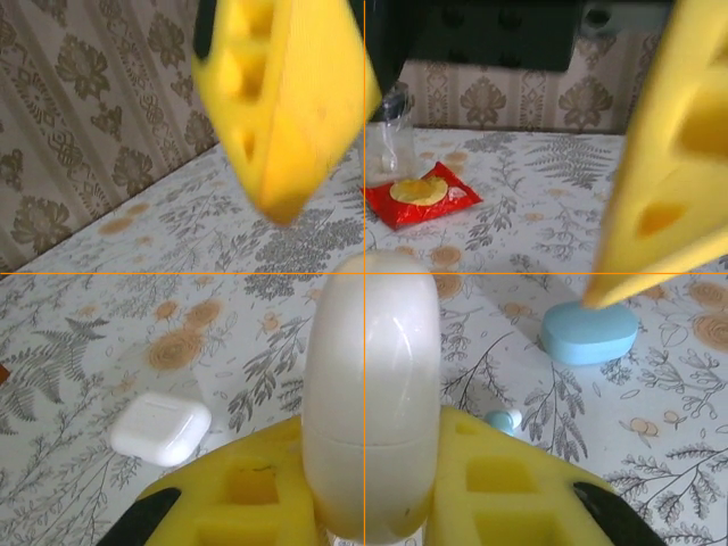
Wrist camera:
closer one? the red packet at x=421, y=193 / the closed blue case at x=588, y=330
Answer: It looks like the closed blue case is nearer.
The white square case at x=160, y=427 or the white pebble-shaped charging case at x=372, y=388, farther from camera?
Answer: I'd go with the white square case.
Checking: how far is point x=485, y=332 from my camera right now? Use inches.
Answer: It's about 12.8 in away.
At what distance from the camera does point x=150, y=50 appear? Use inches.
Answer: That's 24.0 in.
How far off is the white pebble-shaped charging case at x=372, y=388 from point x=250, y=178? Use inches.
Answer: That's roughly 2.2 in.
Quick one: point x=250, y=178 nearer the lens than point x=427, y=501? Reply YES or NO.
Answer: NO
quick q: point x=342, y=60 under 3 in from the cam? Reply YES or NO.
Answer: NO
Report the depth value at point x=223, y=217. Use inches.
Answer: Close to 20.5 in.
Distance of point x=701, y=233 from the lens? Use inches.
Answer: 2.5 in or so.
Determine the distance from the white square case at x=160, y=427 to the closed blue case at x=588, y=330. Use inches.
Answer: About 10.8 in, straight-line.
